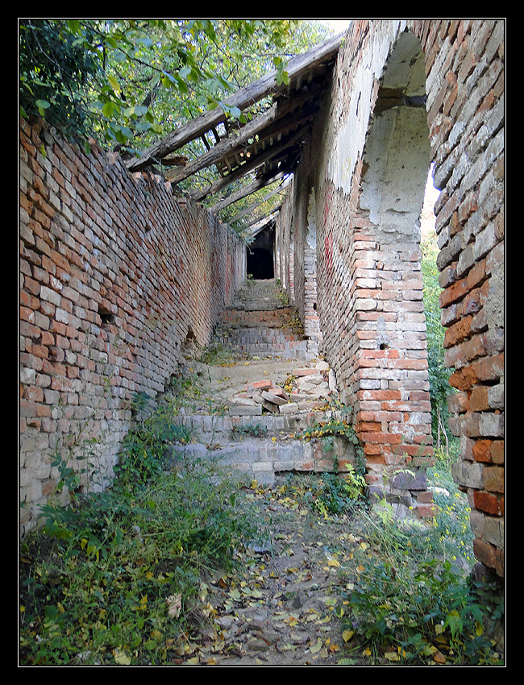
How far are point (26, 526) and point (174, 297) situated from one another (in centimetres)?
410

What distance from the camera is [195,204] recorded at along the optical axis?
767 centimetres

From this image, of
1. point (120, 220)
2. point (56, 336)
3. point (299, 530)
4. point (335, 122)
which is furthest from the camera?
point (335, 122)

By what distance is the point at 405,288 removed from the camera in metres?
4.09

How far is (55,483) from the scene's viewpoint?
2.71 meters

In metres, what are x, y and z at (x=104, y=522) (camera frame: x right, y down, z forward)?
(-1.06, 1.21, 2.70)

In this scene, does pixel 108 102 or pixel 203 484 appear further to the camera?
pixel 203 484

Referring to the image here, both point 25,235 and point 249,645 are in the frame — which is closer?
point 249,645

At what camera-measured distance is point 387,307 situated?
4047 millimetres

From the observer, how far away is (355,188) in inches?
163

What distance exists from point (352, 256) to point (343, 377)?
4.84ft

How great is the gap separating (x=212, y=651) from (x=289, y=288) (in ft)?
38.4

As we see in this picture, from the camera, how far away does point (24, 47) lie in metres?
2.37

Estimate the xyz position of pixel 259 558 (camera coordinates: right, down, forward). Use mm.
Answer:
(-15, 1601, 2975)

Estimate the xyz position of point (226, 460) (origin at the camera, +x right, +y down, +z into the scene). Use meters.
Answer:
(-0.38, 1.29, 4.39)

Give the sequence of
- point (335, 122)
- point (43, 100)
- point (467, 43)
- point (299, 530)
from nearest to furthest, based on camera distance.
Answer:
point (467, 43) < point (43, 100) < point (299, 530) < point (335, 122)

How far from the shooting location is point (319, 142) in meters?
6.54

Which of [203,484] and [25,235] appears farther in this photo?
[203,484]

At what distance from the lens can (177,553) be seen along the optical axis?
2.56 meters

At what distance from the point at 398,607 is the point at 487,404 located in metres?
1.13

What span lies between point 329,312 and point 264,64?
4.39 m

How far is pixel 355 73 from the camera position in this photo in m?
4.19

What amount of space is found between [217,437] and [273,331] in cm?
414
